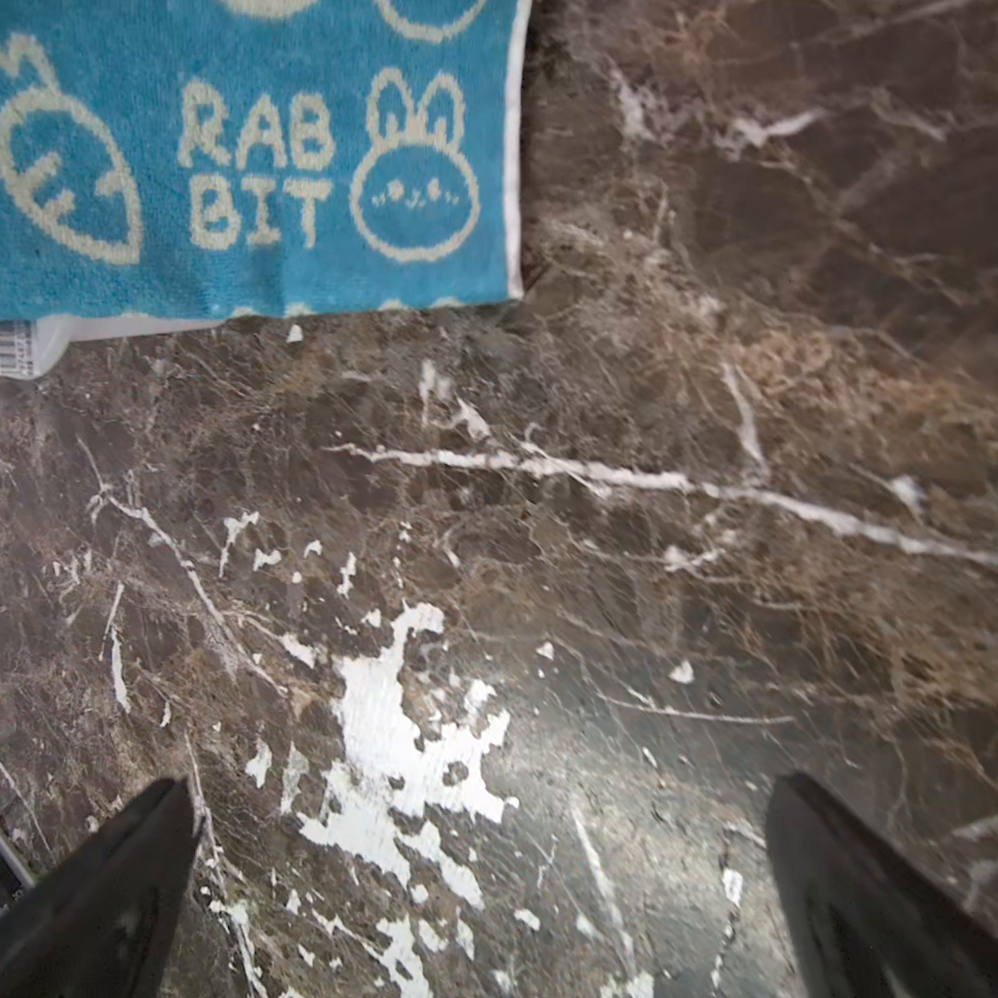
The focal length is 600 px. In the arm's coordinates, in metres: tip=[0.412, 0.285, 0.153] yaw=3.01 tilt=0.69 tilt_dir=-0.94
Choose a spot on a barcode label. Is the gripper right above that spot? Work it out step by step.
Barcode label: at (11, 359)
Going straight down, the gripper lands at: (663, 621)
Gap right in the image ≈ -0.213 m
Gap up in the image ≈ 0.092 m
Image right, in the arm's axes = (cos(yaw), sin(yaw)) = (cos(3.01), sin(3.01)) = (-0.991, 0.131)
Image up, in the arm's axes = (-sin(yaw), cos(yaw)) = (-0.131, -0.991)
Move = gap right × image right + gap up × image up = -0.213 × (-0.991, 0.131) + 0.092 × (-0.131, -0.991) = (0.199, -0.119) m
Target = tip + move = (0.412, 0.285) + (0.199, -0.119) = (0.611, 0.166) m
Distance to move = √(0.199² + (-0.119)²) = 0.232 m
Lined up (within 0.02 m)? 0.232 ≥ 0.02, so no
